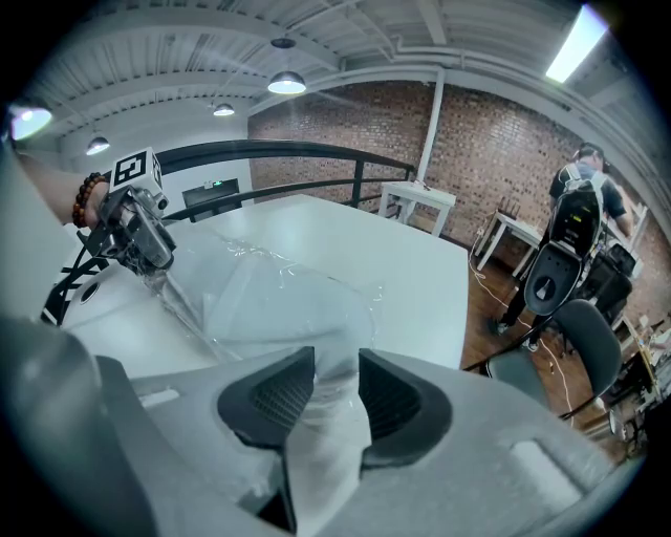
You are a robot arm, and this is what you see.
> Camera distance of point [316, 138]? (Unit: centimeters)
262.5 cm
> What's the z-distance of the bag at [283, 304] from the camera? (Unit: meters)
0.176 m
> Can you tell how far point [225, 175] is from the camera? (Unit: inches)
145.7 in
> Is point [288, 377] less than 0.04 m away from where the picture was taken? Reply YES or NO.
NO
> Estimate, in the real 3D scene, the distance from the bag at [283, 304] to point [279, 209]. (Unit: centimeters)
35.2 cm
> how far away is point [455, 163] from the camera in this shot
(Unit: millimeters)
1630 mm
